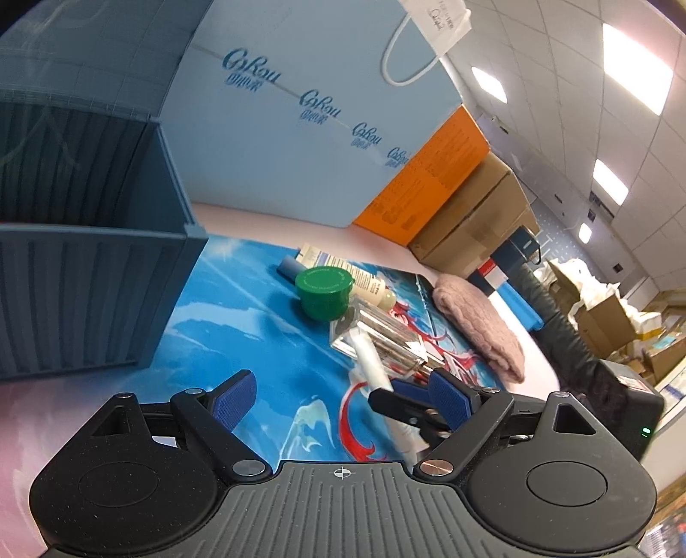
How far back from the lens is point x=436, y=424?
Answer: 19 cm
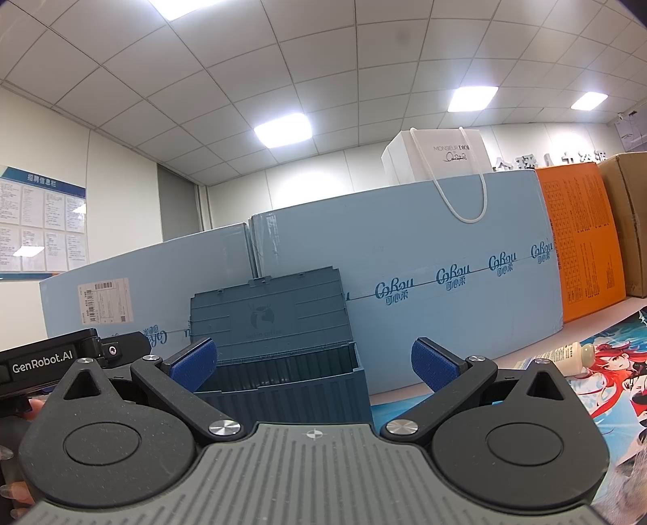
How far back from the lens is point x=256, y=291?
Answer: 37 cm
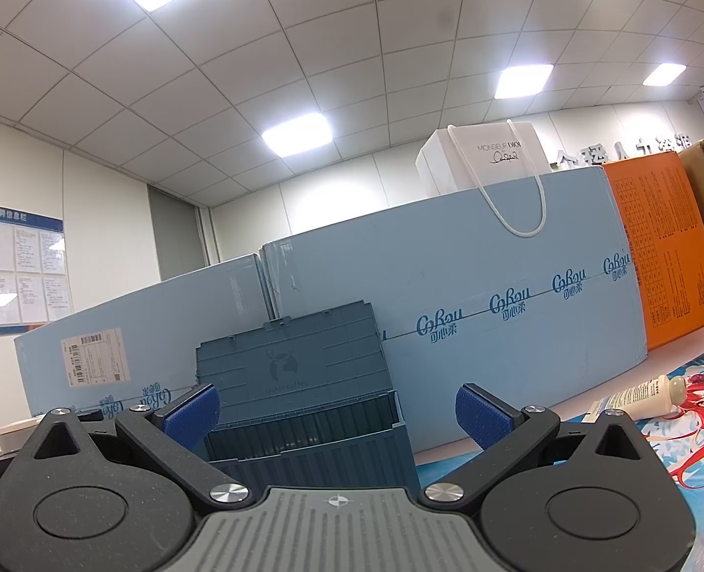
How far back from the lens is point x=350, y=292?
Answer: 39 cm
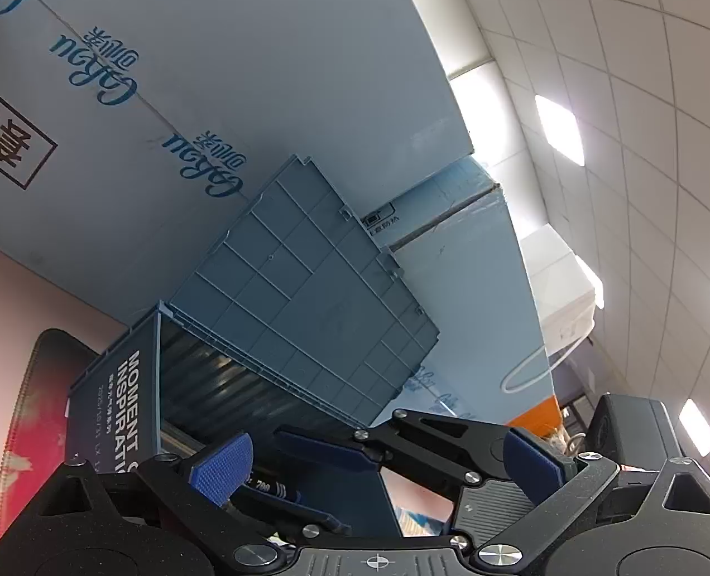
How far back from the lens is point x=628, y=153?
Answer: 243 cm
